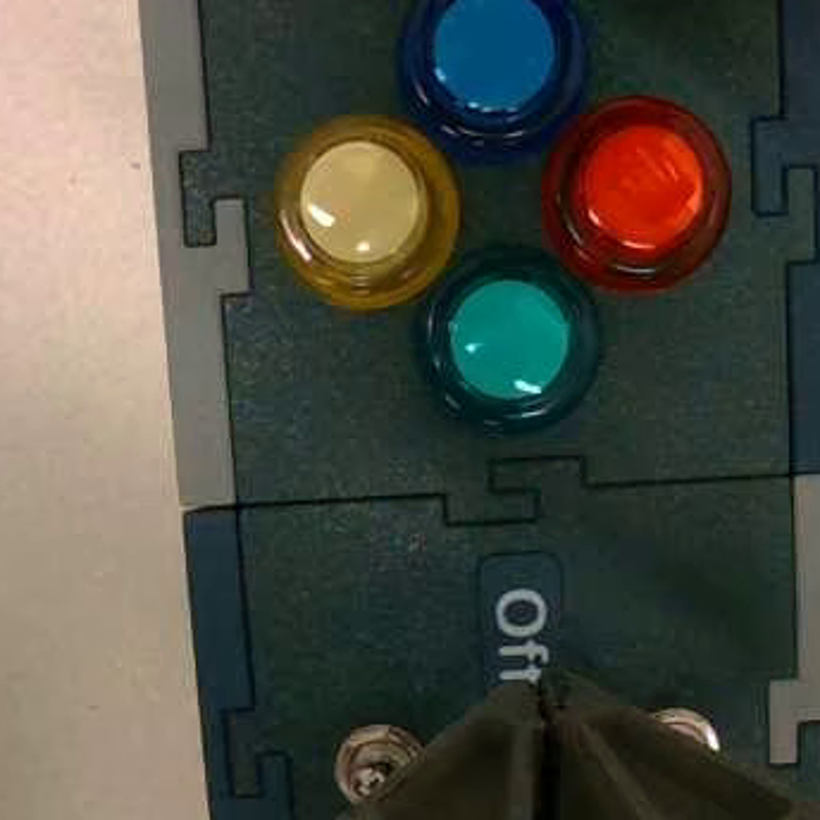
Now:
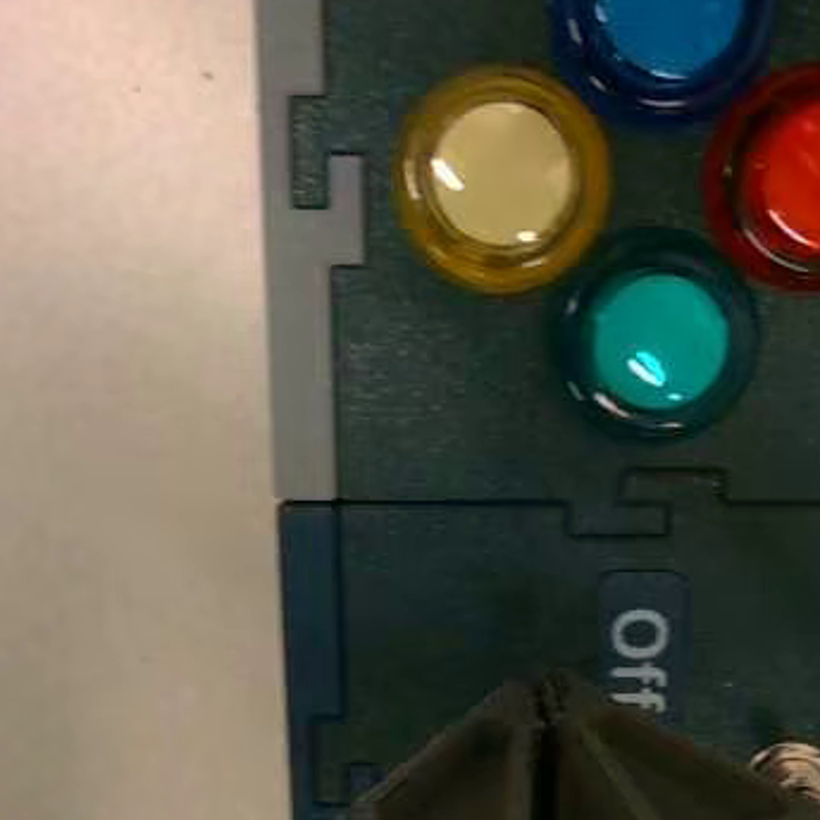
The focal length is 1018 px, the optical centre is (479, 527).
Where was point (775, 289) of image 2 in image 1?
[612, 291]
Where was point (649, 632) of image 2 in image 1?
[529, 611]
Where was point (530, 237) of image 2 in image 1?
[391, 258]
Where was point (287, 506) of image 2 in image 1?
[191, 514]
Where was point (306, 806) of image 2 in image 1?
[224, 801]
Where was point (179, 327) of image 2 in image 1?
[116, 391]
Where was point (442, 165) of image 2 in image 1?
[311, 202]
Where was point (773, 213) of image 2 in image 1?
[603, 224]
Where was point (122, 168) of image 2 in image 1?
[60, 250]
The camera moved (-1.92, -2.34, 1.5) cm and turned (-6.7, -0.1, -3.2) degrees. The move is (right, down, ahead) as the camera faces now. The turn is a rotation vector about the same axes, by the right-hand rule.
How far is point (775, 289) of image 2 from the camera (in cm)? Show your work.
Same point in image 1: (612, 291)
Lens distortion: small
Without the rotation = (612, 291) rotated by (6.7, 0.1, 3.2) degrees = (635, 170)
Disparity in x = 635 - 775 = -140 px
Pixels from centre = 635 - 479 = 156 px
Depth = (focal length · move right - pixels from centre · move ahead) / disparity = (1018 · (-1.92) - 156 · 1.5) / (-140) = (-1954.56 - 234) / (-140) = -2188.56 / (-140) = 15.6 cm
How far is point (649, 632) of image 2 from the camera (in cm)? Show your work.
Same point in image 1: (529, 611)
Lens distortion: small
Without the rotation = (529, 611) rotated by (6.7, 0.1, 3.2) degrees = (529, 495)
Disparity in y = 495 - 632 = -137 px
Pixels from centre = 495 - 527 = -32 px
Depth = (focal length · move down - pixels from centre · move ahead) / disparity = (1018 · (-2.34) - (-32) · 1.5) / (-137) = (-2382.12 - (-48)) / (-137) = -2334.12 / (-137) = 17.0 cm
